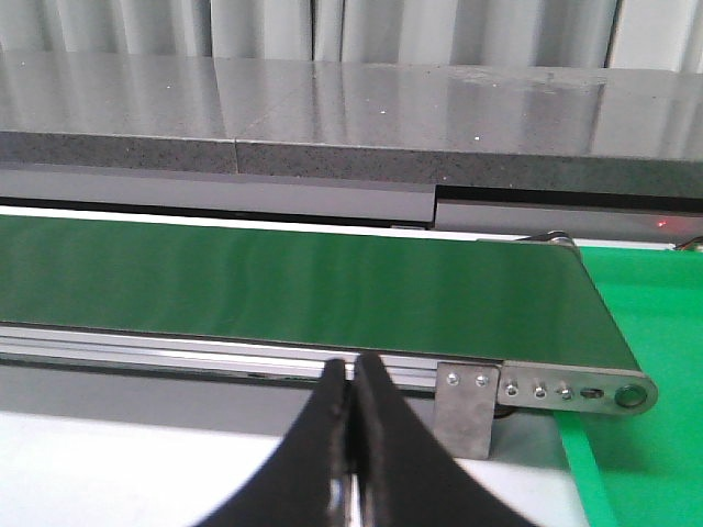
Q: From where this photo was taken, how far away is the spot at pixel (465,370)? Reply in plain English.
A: The spot at pixel (465,370) sits about 299 millimetres away.
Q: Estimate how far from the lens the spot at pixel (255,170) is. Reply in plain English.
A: I'd say 595 millimetres.
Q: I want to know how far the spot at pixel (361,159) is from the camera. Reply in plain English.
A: I'd estimate 574 millimetres.
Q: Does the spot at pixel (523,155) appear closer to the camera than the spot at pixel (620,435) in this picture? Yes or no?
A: no
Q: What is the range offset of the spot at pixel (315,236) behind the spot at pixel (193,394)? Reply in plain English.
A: Looks like 61 millimetres.
